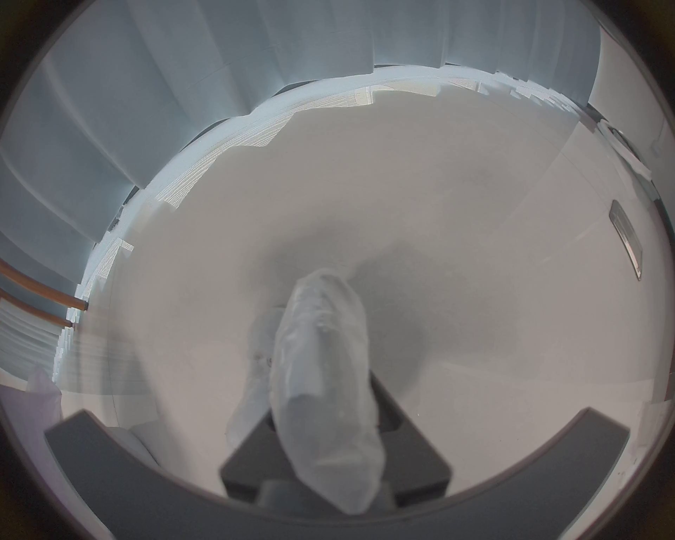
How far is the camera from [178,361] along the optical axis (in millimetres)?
117
